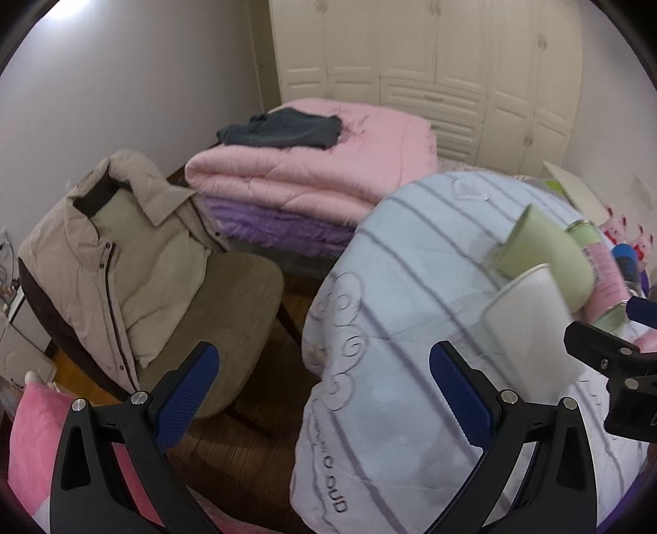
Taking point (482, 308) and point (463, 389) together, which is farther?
point (482, 308)

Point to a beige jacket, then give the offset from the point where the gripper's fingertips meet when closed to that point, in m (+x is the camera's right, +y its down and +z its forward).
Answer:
[122,263], offset (-0.446, -0.050, 0.305)

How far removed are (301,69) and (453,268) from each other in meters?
2.02

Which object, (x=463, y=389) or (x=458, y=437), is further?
(x=458, y=437)

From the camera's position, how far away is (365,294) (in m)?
0.21

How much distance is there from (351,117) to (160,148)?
1.88 meters

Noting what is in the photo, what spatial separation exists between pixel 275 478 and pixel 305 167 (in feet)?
3.40

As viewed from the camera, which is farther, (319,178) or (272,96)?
(272,96)

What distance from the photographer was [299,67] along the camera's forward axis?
1.49 metres

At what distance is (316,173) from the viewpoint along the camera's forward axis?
73.3 cm

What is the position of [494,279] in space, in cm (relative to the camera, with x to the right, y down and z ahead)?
(17.1, 0.9, 21.1)

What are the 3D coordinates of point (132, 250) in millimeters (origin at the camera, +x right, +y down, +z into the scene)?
(-431, -45, 453)

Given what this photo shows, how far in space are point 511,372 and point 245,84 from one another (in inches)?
141.15

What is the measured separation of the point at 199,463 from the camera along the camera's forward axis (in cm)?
64.8

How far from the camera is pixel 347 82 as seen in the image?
4.890 feet

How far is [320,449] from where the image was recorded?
0.16m

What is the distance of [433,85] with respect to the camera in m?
1.29

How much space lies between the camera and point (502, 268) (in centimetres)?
20.1
